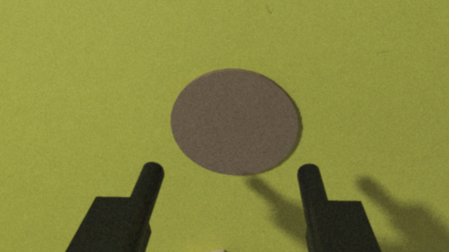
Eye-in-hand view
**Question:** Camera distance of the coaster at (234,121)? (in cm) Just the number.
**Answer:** 21.6

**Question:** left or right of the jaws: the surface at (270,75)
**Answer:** right

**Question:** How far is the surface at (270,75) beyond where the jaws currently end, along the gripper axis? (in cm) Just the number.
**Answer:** 5.4

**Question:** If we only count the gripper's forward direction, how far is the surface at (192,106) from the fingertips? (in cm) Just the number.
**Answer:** 5.1

